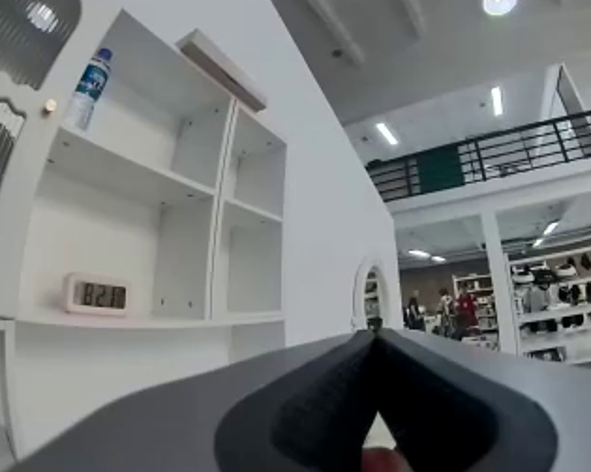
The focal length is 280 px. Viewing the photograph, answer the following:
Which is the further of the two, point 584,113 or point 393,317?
point 584,113

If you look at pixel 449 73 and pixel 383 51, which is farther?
pixel 383 51

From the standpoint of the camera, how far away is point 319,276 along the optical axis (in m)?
1.501

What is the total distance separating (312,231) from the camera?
1500 millimetres

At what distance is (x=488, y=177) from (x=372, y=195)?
2.862 m

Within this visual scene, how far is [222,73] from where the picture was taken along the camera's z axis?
0.721 metres

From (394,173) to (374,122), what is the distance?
1482 mm

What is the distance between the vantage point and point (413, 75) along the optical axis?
15.160 feet

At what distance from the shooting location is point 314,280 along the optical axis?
1.454m

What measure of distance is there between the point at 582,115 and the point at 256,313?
5.423 metres

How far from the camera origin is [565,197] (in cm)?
285.2

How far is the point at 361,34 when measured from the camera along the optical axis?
4548 millimetres

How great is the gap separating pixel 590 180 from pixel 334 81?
5.211 m

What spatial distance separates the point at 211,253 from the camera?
27.78 inches

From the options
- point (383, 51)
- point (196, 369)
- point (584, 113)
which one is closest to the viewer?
point (196, 369)

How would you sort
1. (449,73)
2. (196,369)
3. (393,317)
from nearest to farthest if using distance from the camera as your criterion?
(196,369)
(393,317)
(449,73)

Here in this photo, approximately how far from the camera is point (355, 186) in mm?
2058

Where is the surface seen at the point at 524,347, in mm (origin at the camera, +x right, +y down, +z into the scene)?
(3132, 1778, 3174)

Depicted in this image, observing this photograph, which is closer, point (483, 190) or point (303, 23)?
point (483, 190)

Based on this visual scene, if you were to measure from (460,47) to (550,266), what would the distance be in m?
4.403

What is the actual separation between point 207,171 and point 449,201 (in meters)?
4.026

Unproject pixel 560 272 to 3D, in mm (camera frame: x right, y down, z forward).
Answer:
(3686, 706, 2973)

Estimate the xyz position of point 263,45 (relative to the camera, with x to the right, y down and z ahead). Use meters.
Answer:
(-0.216, -1.000, 1.328)
